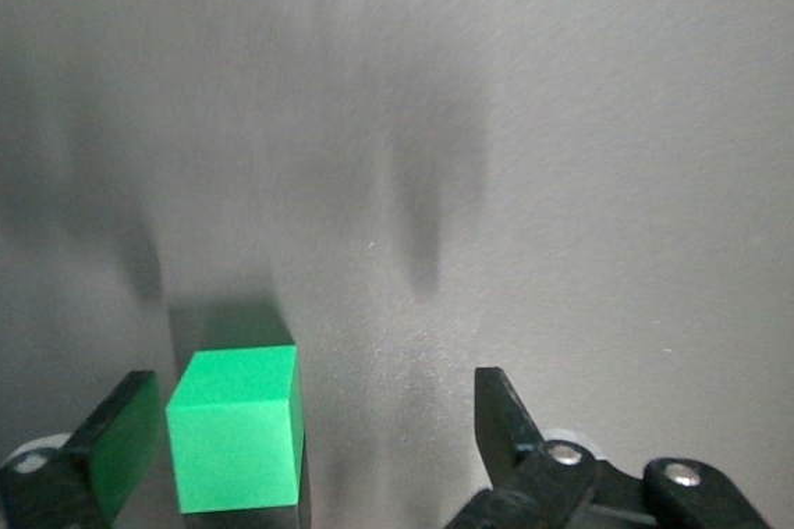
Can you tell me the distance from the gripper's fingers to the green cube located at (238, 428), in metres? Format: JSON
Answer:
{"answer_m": 0.029}
